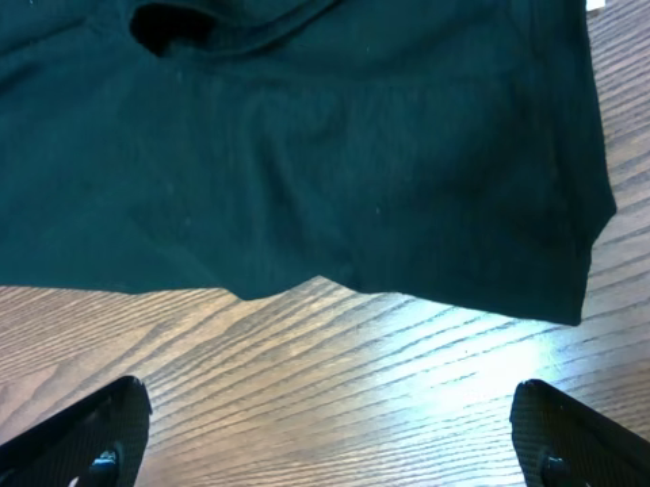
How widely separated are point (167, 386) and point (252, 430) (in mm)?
65

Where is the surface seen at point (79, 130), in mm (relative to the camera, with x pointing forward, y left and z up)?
(246, 138, 63)

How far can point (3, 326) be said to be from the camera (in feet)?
1.073

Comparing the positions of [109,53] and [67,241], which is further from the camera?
[67,241]

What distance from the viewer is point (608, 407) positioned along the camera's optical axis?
0.682 ft

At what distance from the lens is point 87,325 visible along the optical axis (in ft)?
0.979

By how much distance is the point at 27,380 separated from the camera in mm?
340

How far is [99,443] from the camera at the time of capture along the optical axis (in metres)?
0.076

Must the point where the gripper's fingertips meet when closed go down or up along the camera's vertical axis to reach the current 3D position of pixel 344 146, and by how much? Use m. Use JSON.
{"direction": "up", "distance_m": 0.079}

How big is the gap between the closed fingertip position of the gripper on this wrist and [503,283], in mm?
134

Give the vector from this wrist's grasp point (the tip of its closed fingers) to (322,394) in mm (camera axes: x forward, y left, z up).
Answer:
(162, 2, -54)

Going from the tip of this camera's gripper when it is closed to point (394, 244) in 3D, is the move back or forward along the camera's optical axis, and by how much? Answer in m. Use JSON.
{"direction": "forward", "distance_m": 0.114}

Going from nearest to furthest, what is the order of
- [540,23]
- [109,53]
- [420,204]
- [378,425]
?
[540,23], [420,204], [109,53], [378,425]

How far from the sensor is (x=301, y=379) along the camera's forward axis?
0.258 metres

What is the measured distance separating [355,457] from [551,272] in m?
0.160

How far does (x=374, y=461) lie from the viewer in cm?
26.2

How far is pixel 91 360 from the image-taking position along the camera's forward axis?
309 millimetres

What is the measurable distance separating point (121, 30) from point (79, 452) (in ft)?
0.699

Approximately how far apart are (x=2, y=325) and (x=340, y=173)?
0.955 ft

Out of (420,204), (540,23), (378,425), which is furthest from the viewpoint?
(378,425)

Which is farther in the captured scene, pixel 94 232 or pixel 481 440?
pixel 94 232

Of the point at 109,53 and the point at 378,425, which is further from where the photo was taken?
the point at 378,425

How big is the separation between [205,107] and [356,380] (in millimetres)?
167

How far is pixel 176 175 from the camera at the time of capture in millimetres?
235

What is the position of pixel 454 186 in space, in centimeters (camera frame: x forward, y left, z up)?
(19.3, -5.7, 2.5)

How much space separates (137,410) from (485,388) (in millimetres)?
184

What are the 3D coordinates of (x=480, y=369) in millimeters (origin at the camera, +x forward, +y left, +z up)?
(222, -79, -64)
